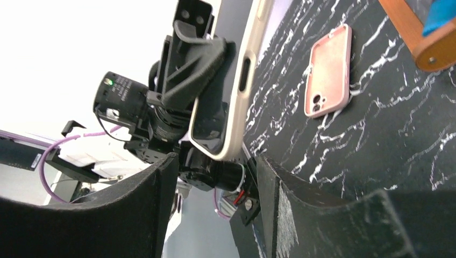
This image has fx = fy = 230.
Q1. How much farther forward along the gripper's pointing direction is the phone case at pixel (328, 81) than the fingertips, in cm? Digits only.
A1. 21.0

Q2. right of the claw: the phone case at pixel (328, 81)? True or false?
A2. true

